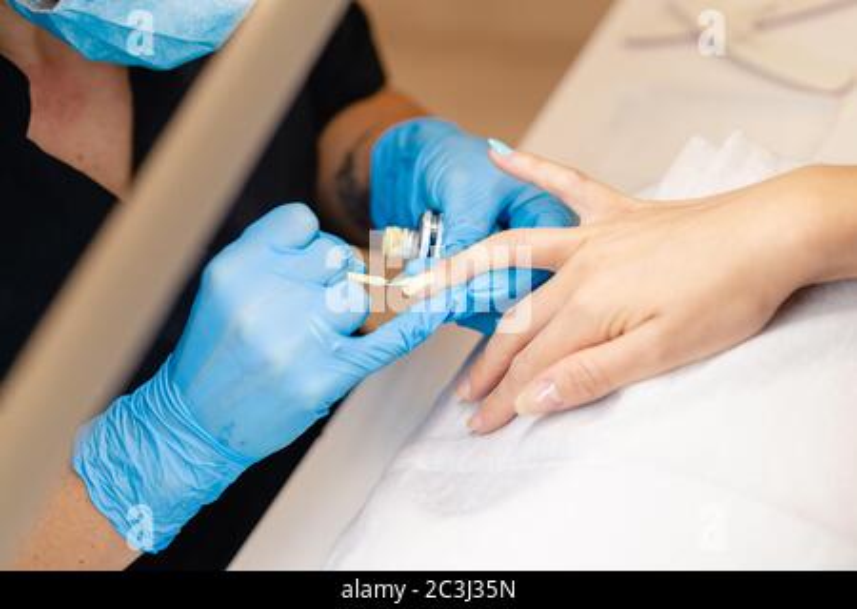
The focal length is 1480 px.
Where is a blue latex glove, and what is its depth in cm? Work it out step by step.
Pixel: (239, 377)
Endpoints: (105, 514), (353, 255)
Size in the image = sqrt((353 - 105)^2 + (514 - 255)^2) = 359 px
Actual size ≈ 16.0 cm
Distance from the camera = focal length * actual size / size in the image = 1480 * 16.0 / 359 = 66.0 cm
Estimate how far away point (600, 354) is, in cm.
66.8
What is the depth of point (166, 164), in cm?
44.6
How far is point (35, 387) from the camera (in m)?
0.432
